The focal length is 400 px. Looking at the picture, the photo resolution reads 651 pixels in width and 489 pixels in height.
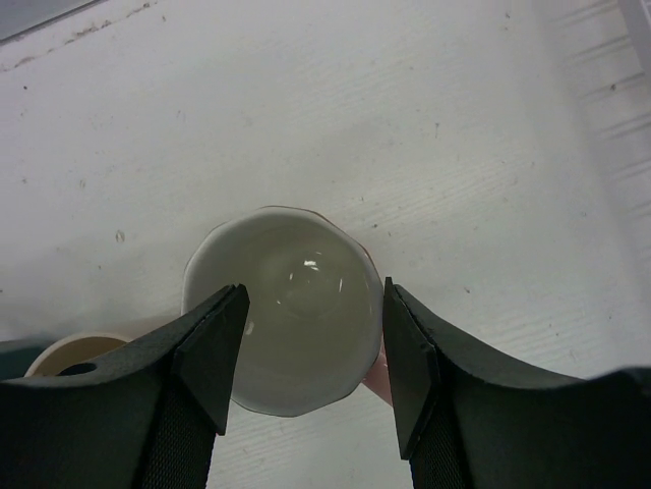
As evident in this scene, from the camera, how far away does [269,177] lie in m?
0.269

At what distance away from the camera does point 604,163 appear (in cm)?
25.3

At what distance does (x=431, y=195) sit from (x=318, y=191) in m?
0.075

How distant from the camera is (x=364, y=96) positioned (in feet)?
0.867

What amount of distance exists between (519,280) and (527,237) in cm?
2.8

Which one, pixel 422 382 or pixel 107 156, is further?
pixel 107 156

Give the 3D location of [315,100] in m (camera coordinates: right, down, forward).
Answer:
(-0.011, -0.099, 0.267)

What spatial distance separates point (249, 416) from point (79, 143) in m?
0.225

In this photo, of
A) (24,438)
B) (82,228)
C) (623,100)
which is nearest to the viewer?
(24,438)

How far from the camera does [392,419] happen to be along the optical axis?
263 mm

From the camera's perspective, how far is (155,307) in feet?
0.898

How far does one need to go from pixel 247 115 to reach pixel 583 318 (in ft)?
0.851

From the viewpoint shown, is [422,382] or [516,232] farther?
[516,232]

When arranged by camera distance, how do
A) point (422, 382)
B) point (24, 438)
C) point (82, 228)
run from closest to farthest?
point (24, 438) → point (422, 382) → point (82, 228)

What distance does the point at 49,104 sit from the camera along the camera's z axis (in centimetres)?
28.0

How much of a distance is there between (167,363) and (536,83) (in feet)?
0.905

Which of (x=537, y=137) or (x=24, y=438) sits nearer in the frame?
(x=24, y=438)

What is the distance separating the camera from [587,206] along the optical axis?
10.01 inches

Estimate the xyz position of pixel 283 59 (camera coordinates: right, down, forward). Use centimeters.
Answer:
(-3.3, -12.8, 26.8)

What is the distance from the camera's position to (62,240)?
279mm

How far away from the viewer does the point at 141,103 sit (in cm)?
27.5

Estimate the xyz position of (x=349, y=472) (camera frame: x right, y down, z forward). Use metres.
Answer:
(0.012, 0.151, 0.265)

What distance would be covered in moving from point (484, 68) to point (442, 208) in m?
0.096
